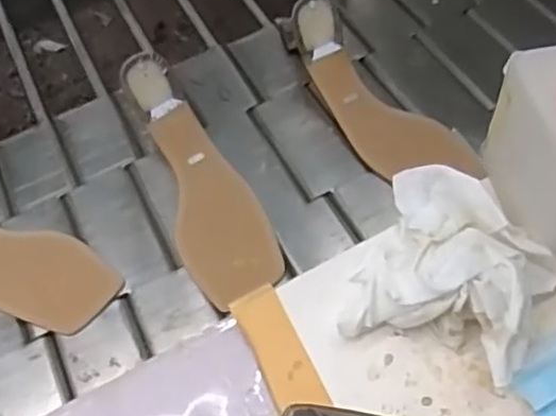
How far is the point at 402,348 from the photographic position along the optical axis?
0.421 metres

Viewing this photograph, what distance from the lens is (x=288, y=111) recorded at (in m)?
0.619

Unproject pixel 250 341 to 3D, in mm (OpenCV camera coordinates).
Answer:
(-18, 89, 431)

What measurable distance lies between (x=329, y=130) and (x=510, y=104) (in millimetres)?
204

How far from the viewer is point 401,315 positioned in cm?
41.3

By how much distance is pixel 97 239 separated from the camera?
0.559m

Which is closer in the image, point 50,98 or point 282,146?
point 282,146

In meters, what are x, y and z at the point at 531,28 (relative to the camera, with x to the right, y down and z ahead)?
(0.286, -0.204, 0.717)

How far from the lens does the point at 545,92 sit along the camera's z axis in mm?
392

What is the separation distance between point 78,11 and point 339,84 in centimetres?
56.6

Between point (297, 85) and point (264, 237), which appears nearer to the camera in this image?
point (264, 237)

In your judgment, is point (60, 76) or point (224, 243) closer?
point (224, 243)

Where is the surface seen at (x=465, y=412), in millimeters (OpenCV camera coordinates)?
(116, 127, 397)

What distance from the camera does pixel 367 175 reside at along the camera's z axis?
1.847ft

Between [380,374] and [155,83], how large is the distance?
0.319m

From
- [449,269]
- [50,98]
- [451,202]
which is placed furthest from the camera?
[50,98]

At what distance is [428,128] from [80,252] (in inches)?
12.66

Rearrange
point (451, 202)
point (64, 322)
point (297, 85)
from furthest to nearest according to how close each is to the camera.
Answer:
point (297, 85) → point (64, 322) → point (451, 202)

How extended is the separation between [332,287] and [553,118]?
0.597 feet

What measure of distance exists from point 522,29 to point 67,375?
604 millimetres

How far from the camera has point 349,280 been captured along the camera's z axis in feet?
1.485

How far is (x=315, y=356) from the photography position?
1.395 feet

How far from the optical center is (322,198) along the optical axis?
55.8cm
